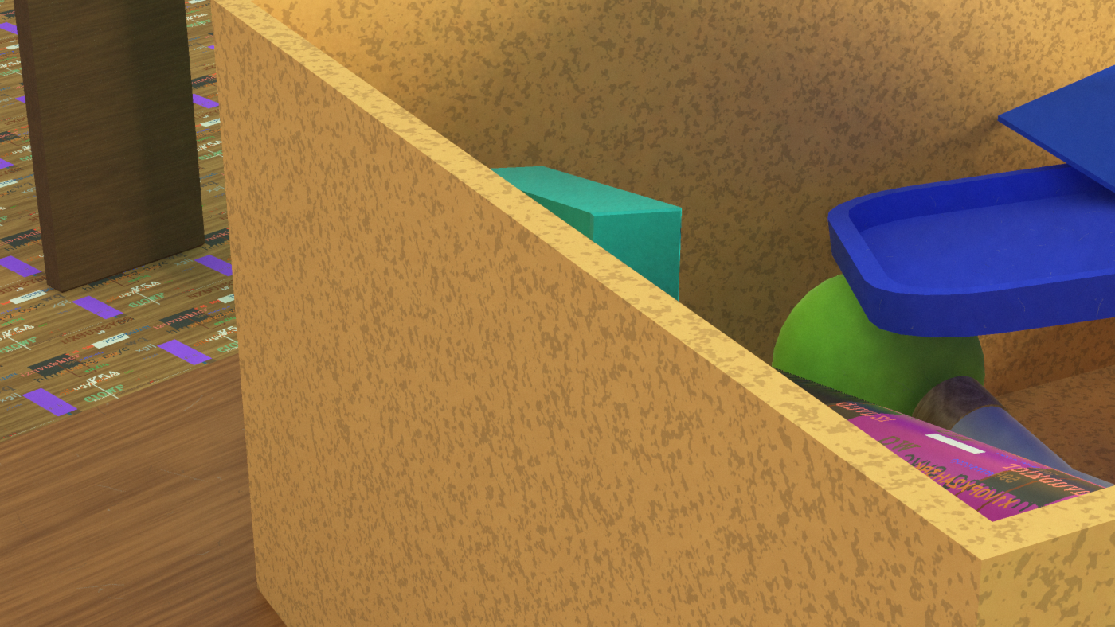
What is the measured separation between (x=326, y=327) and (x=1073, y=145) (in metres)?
0.30

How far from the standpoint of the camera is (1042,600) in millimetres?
399

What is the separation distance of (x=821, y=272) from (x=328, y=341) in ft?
0.83

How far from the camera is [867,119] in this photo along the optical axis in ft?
2.77

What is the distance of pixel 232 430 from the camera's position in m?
0.92

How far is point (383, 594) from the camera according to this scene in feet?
2.23

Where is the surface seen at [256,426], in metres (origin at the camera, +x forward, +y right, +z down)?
(0.763, -0.103, 0.039)

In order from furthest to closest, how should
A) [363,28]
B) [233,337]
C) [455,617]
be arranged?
[233,337], [363,28], [455,617]

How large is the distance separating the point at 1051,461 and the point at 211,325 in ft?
6.25

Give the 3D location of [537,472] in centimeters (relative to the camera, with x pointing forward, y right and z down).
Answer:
(55.4, -0.5, 4.0)

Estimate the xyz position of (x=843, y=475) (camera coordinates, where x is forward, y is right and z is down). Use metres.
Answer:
(0.424, 0.054, 0.031)

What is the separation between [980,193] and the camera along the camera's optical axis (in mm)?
829

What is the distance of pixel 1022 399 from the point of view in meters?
0.93

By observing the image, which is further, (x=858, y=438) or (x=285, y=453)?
(x=285, y=453)

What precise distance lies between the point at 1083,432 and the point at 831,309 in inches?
7.32

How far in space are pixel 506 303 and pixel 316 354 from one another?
0.502 feet

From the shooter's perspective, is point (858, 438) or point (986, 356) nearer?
point (858, 438)

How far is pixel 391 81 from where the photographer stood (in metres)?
0.74

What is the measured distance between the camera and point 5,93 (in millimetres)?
3294

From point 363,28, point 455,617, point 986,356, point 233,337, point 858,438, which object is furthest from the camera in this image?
point 233,337

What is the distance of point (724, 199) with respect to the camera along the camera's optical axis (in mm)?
825

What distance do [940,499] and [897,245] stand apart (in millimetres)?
392

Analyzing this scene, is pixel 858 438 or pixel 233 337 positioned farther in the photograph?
pixel 233 337
